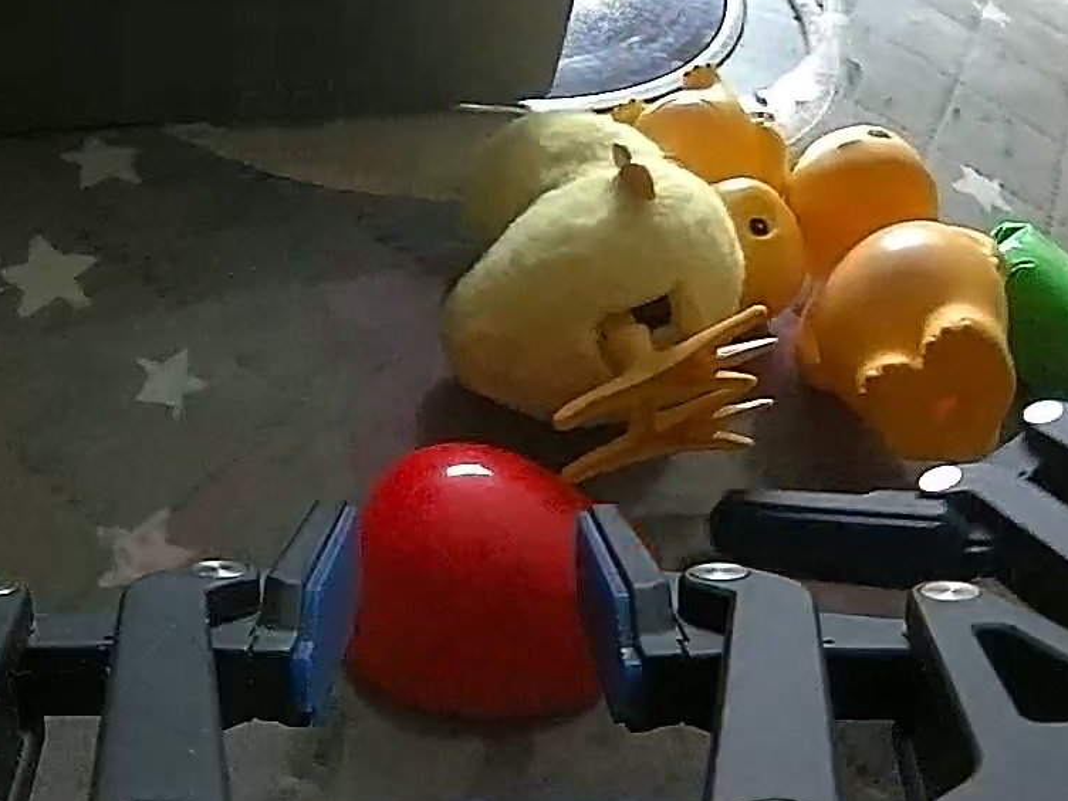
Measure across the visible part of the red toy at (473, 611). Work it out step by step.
True size ≈ 5.0 cm
Opposite edges: (473, 445), (473, 719)
Size in pixels = 719 − 445 = 274 px
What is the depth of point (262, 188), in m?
0.271
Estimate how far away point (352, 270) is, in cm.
25.7
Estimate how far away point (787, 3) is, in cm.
40.6
